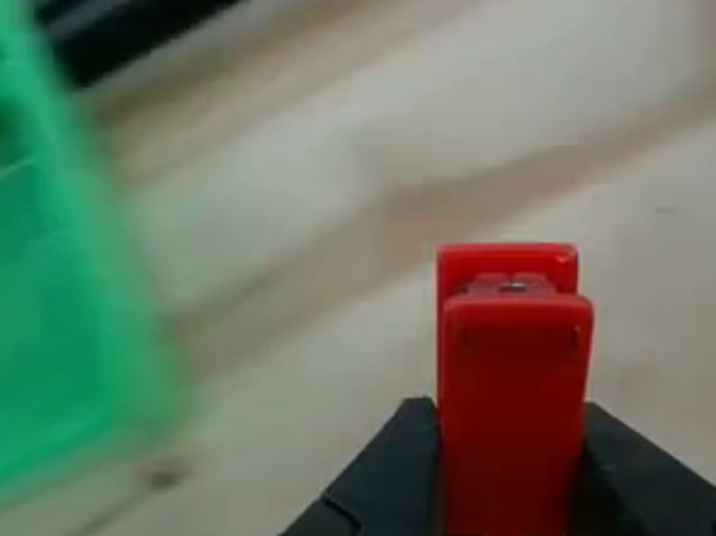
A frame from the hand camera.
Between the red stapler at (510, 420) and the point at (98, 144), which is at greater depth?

The point at (98, 144).

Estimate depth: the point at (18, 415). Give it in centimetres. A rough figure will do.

20 cm.

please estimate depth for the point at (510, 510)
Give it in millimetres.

91 mm.

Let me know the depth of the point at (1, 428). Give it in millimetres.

204 mm.

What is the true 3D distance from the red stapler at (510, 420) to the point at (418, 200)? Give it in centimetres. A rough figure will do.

11 cm.

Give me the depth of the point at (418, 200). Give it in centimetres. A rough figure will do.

20 cm.

